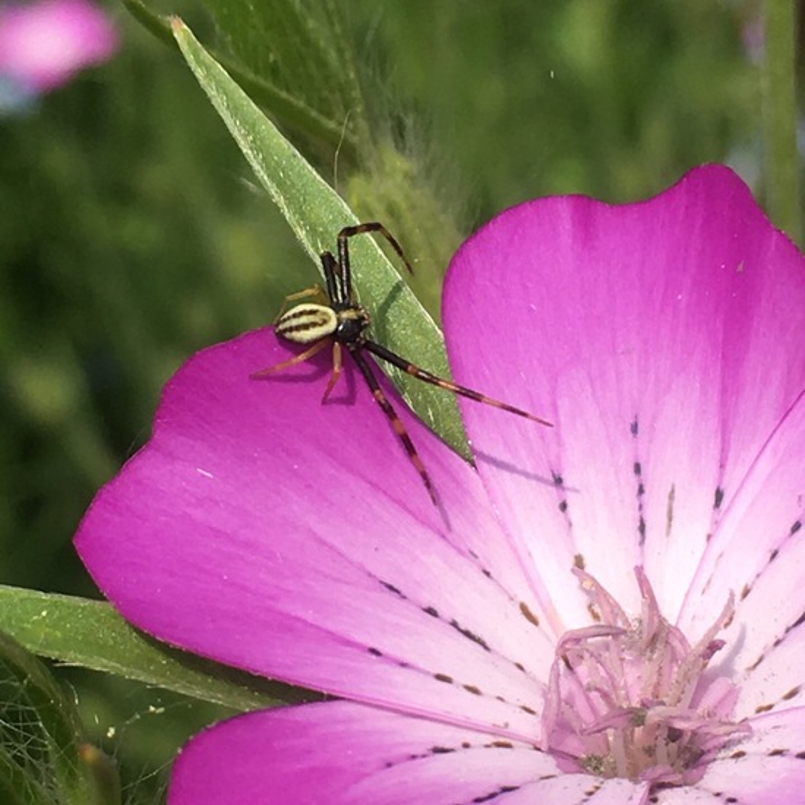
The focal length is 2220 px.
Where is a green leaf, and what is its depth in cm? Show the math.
Position in the image: (322, 230)
Edges: (177, 19), (467, 454)
Size in pixels = sqrt((467 - 177)^2 + (454 - 19)^2) = 523 px
True size: about 2.3 cm
Distance = focal length * true size / size in pixels = 2220 * 2.3 / 523 = 9.8 cm
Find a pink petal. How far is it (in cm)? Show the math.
Position in the image: (318, 549)
Edges: (147, 448), (546, 676)
Size in pixels = sqrt((546 - 147)^2 + (676 - 448)^2) = 460 px
True size: about 2.1 cm
Distance = focal length * true size / size in pixels = 2220 * 2.1 / 460 = 10.1 cm
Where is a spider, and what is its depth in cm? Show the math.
Position in the image: (354, 338)
Edges: (311, 289), (436, 502)
Size in pixels = sqrt((436 - 311)^2 + (502 - 289)^2) = 247 px
True size: about 1.2 cm
Distance = focal length * true size / size in pixels = 2220 * 1.2 / 247 = 10.8 cm
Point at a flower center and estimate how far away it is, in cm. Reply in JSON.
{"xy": [638, 695], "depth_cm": 10.6}
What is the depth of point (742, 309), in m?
0.102
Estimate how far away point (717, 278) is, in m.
0.102
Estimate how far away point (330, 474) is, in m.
0.100
